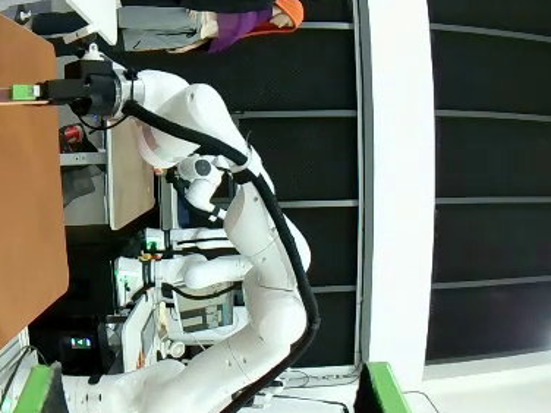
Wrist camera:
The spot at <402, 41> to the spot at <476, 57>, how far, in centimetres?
66.3 cm.
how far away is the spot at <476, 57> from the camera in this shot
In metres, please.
3.630 m.
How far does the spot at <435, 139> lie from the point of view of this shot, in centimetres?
368.8 cm.
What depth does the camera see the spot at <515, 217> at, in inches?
150.3 in.
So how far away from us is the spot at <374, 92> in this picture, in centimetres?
344.4 cm.
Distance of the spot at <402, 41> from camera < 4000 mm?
Yes.
